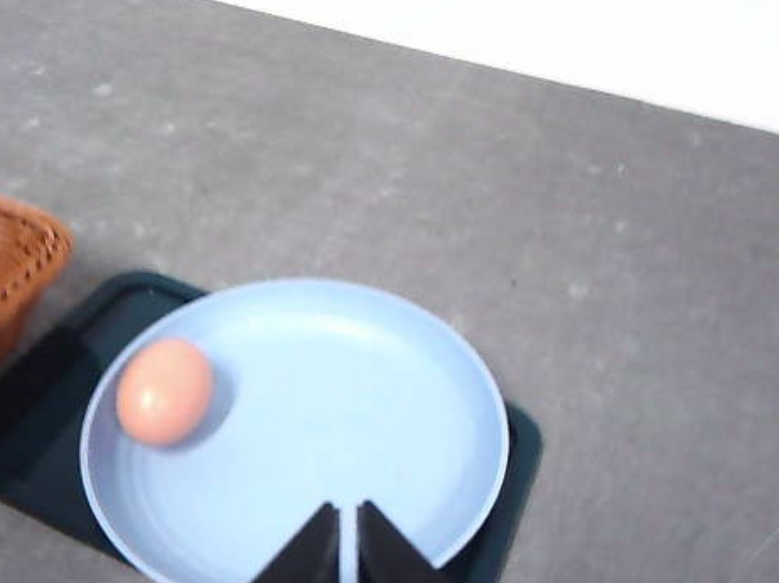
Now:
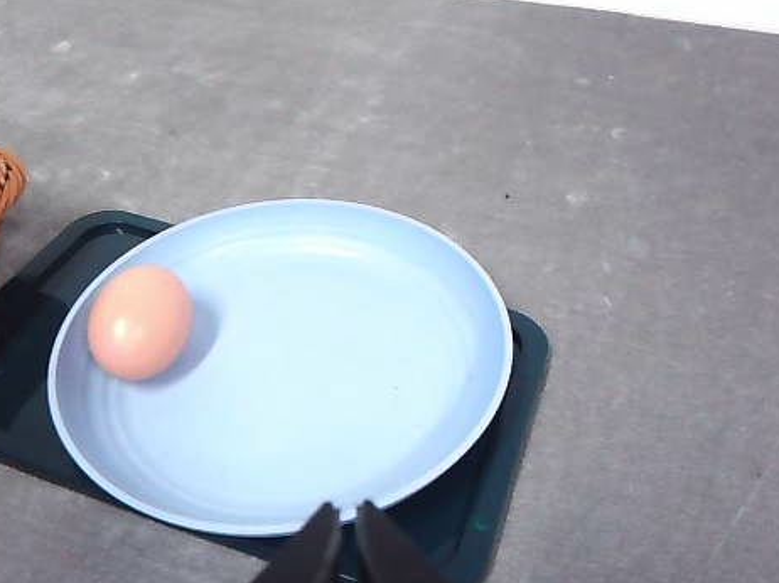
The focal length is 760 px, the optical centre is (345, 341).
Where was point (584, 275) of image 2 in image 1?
[579, 370]
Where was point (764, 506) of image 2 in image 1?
out of view
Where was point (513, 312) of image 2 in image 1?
[511, 406]
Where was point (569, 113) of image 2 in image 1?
[578, 202]
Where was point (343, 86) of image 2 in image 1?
[367, 156]
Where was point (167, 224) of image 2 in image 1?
[195, 291]
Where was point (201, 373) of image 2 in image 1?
[219, 442]
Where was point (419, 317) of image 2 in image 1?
[424, 404]
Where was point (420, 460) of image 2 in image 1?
hidden
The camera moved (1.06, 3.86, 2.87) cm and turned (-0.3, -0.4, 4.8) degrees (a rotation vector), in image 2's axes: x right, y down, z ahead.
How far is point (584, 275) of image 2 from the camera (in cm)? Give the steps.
In image 1: (579, 370)
Lens distortion: small
Corrected for the turn = (579, 370) rotated by (0.3, 0.4, -4.8) degrees = (586, 346)
Disparity in y = 346 - 275 = 71 px
Pixels from centre = 346 - 341 = 5 px
Depth = (focal length · move down - pixels from centre · move ahead) / disparity = (760 · 3.86 - 5 · 2.87) / 71 = (2933.6 - 14.35) / 71 = 2919.25 / 71 = 41.1 cm
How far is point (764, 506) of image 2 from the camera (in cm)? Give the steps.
In image 1: out of view, so can't triangulate
Estimated depth ≈ 30.8 cm
